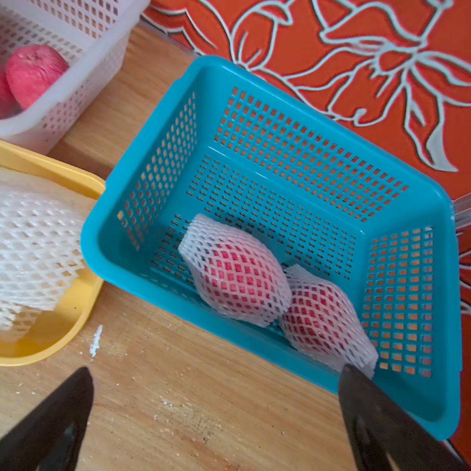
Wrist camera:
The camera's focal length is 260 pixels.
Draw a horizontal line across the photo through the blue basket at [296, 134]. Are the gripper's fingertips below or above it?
Below
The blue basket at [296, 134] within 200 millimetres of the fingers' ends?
No
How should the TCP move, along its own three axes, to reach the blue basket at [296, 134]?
Right 96 millimetres, up 40 millimetres and forward 282 millimetres
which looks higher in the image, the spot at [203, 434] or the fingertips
The fingertips
